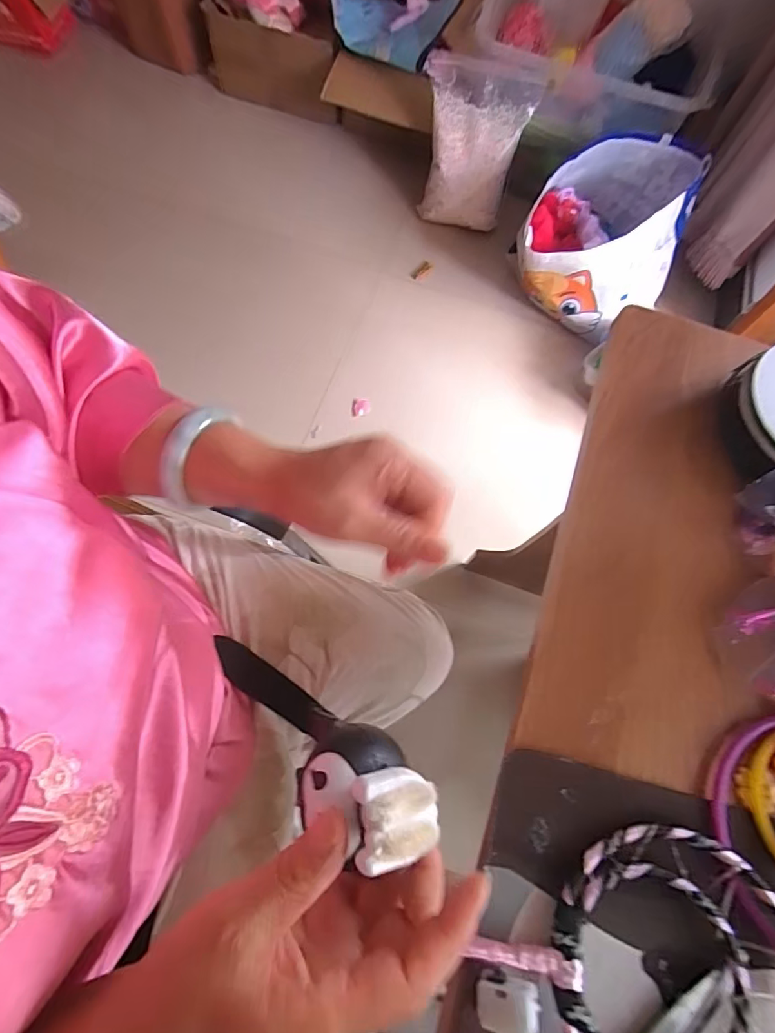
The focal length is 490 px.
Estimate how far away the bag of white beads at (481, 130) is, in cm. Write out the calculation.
Edge pixels: (488, 59), (456, 227)
Actual size: about 41.0 cm
Apparent size = sqrt((488 - 456)^2 + (227 - 59)^2) = 171 px
Distance = focal length * actual size / apparent size = 490 * 41.0 / 171 = 117.5 cm
